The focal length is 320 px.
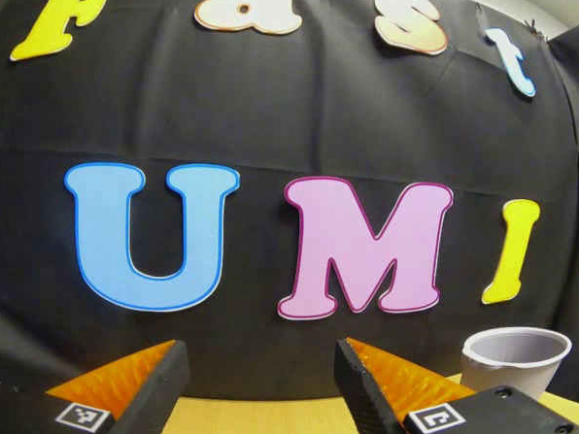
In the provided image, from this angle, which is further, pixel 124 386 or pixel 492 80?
pixel 492 80

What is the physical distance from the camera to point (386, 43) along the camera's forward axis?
0.61 m

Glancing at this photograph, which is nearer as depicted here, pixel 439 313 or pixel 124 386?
pixel 124 386

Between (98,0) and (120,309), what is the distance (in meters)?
0.84

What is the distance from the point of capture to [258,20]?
566 millimetres

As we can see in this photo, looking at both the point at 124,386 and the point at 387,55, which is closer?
the point at 124,386

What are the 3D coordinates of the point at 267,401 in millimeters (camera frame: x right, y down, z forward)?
(-39, 512, 634)

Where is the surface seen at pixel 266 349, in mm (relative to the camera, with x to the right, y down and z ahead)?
(-40, 300, 570)

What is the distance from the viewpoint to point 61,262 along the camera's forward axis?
1.579 ft

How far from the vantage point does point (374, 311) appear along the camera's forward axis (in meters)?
0.60

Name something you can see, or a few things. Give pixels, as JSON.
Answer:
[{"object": "white garbage bin", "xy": [515, 359]}]

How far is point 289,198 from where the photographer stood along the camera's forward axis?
54.4cm

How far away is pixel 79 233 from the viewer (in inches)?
18.85

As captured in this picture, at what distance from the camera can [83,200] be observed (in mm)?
476

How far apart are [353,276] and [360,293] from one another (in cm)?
4.7

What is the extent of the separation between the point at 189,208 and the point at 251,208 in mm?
107

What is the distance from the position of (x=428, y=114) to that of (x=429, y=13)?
0.42m

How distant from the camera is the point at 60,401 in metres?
0.06
